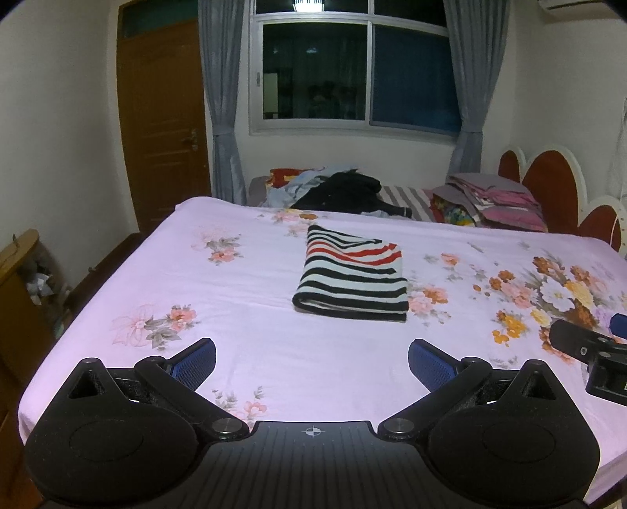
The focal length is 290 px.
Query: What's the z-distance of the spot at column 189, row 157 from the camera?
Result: Approx. 206.5 cm
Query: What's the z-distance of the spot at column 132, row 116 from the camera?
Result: Approx. 186.2 cm
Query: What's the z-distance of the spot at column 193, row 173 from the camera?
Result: Approx. 213.5 cm
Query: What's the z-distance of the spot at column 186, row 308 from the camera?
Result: Approx. 52.5 cm
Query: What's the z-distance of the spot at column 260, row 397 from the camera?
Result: Approx. 38.5 cm
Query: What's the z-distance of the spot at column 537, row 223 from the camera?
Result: Approx. 120.8 cm
